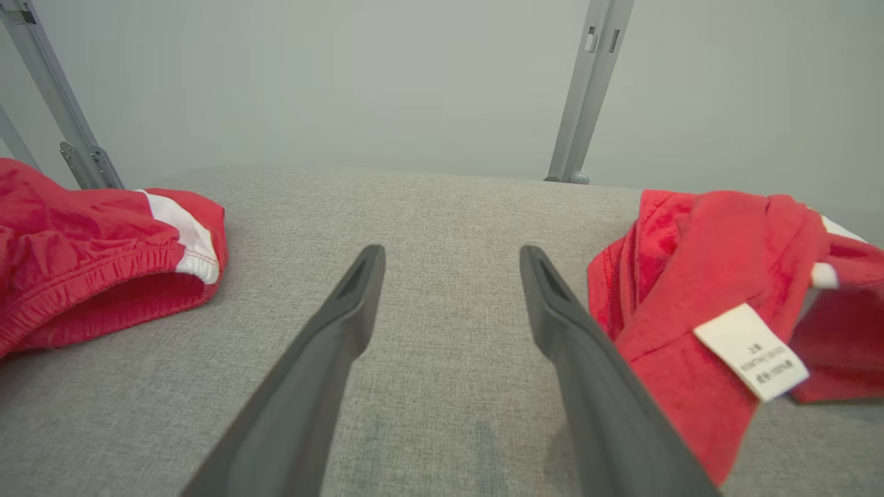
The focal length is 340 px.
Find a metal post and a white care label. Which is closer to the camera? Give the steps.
Metal post: pixel (575, 143), depth ≈ 65.7 cm
White care label: pixel (737, 337), depth ≈ 12.0 cm
Depths: 12.0 < 65.7
Closer: white care label
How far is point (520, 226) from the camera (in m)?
0.288
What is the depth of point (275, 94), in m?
0.625
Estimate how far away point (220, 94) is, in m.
0.631
